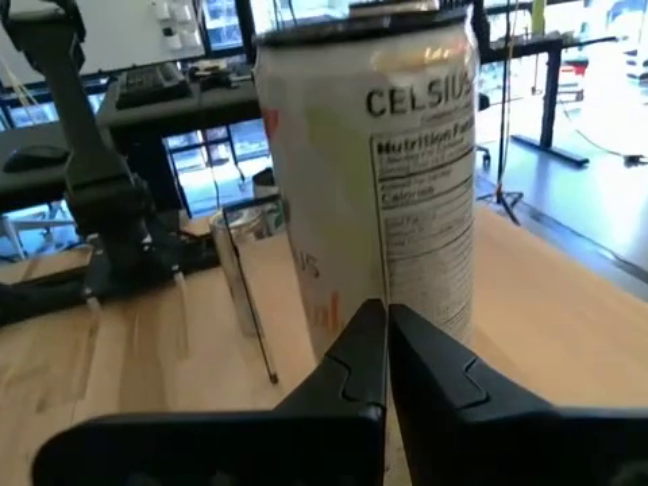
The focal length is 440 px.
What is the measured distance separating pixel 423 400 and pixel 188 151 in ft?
12.553

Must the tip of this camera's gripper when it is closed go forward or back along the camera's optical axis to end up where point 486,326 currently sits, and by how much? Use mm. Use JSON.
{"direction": "forward", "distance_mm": 121}

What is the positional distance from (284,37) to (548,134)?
3.423m

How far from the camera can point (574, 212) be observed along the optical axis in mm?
2293

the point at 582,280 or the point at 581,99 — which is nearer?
the point at 582,280

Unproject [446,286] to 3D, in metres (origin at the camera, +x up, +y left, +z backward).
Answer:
(-0.012, -0.034, -0.118)

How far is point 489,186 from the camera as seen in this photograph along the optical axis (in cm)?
268.2

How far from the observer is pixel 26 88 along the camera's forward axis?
278.9 cm

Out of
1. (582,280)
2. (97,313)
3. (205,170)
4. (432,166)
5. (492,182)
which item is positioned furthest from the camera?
(205,170)

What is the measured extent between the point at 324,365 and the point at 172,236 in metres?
0.612

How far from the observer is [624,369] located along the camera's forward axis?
190 millimetres

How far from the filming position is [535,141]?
3.167 m

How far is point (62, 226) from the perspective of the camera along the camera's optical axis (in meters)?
2.900

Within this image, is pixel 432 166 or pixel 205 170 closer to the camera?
pixel 432 166

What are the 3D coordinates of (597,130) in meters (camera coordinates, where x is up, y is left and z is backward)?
(0.871, -2.113, -3.225)

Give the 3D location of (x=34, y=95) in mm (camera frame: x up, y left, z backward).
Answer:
(916, 1790, -2820)

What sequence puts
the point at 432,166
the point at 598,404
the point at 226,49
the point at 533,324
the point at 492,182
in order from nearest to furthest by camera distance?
the point at 432,166 < the point at 598,404 < the point at 533,324 < the point at 492,182 < the point at 226,49

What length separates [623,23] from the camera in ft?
11.762

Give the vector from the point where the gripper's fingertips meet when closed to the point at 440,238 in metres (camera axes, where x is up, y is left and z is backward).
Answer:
(0.020, -0.012, -0.003)

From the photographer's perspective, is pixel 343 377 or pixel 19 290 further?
pixel 19 290

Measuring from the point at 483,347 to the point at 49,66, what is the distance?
545mm

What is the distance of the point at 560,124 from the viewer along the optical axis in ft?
11.164

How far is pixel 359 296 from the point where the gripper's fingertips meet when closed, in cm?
1.2

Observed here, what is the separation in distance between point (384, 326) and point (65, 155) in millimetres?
1045

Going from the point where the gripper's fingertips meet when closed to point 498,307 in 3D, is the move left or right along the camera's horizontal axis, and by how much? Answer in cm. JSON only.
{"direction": "right", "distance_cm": 8.0}

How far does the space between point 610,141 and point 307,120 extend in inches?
143.60

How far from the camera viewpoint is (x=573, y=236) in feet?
6.862
